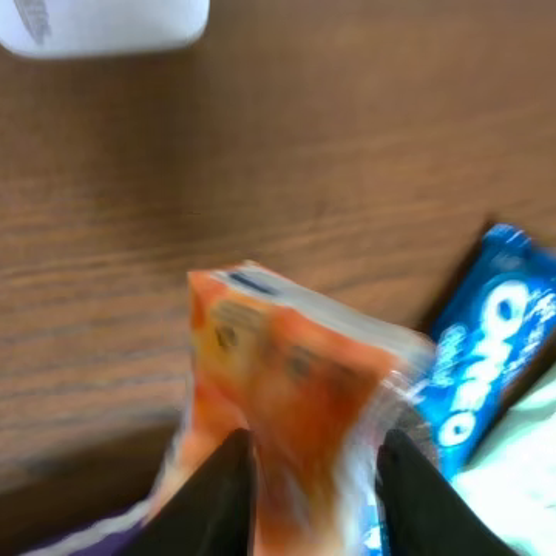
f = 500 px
The horizontal offset in the image from the tool tip to the packet located at column 553, row 478 is 12.5cm to the right.
In tool coordinates, the vertical delta from the gripper's pointing axis to the packet located at column 553, row 478 is 13.3cm down.
Along the gripper's pointing direction, the packet located at column 553, row 478 lies ahead of the fingertips by 11.5cm.
